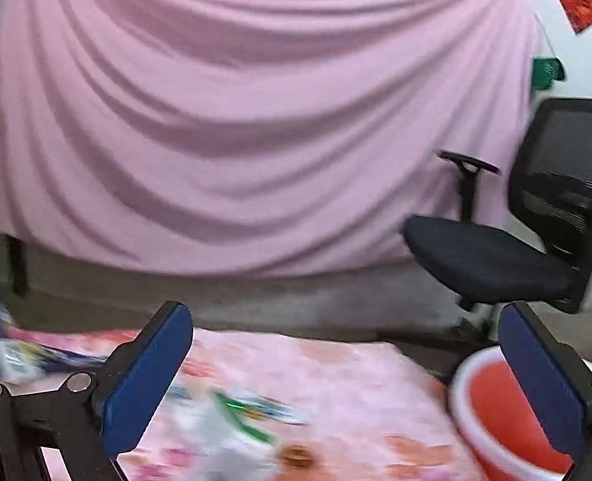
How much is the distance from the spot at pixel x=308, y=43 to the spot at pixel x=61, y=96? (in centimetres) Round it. 76 cm or so.
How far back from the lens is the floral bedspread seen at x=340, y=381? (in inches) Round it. About 15 in.
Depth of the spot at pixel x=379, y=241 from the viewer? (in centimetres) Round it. The camera is 115 cm from the spot at pixel x=379, y=241.
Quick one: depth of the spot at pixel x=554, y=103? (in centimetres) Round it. It's 90 cm away.
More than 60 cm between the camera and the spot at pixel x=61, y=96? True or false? true
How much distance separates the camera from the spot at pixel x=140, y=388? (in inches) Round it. About 3 in from the camera.
